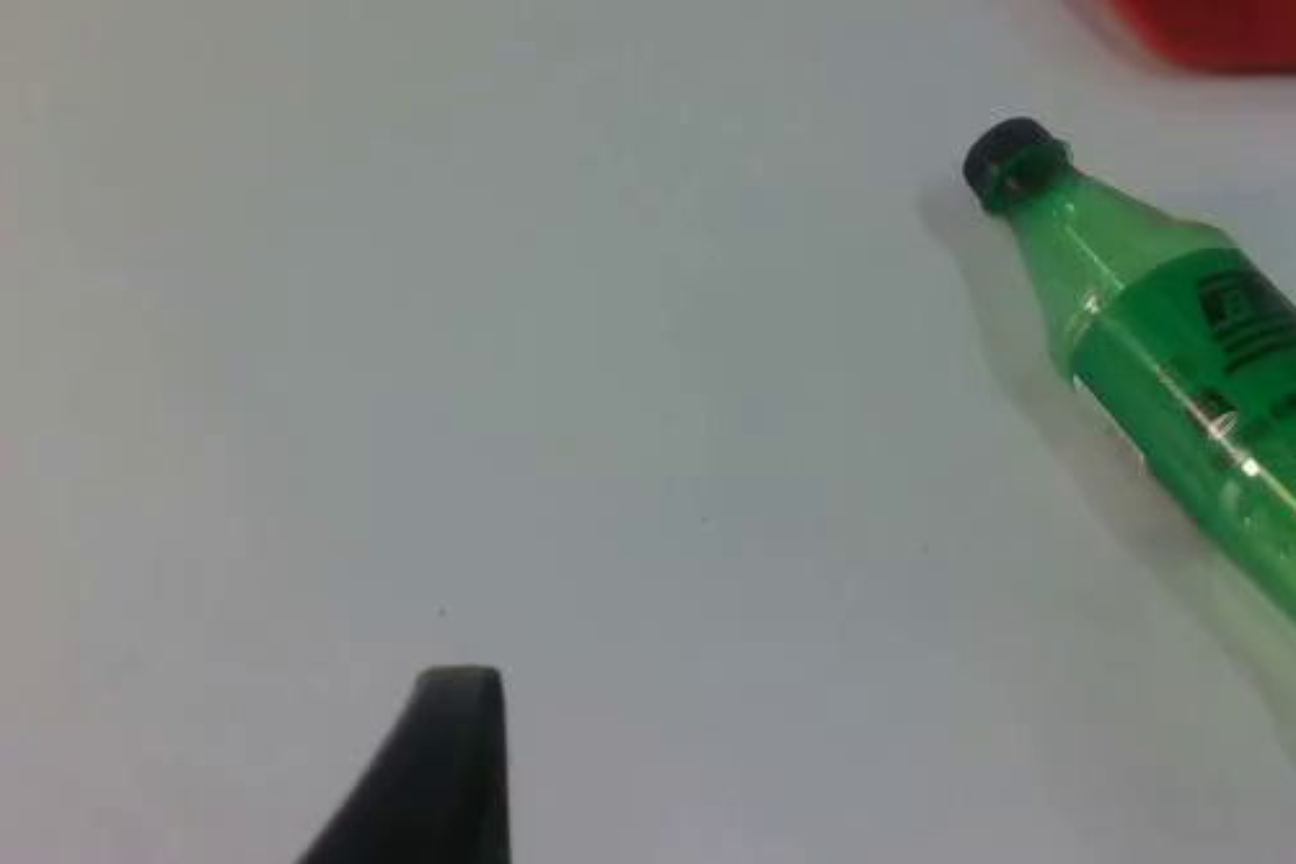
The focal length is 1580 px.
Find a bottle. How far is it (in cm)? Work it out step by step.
Location: (1240, 407)
Endpoints: (1134, 444), (1286, 300)
Size in pixels = √((1286 − 1134)² + (444 − 300)²) = 209 px
Real size ≈ 5.6 cm
Distance = focal length × real size / size in pixels = 1580 × 5.6 / 209 = 42.3 cm
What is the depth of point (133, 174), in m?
0.586
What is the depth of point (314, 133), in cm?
59.3
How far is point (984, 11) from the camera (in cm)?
60.9
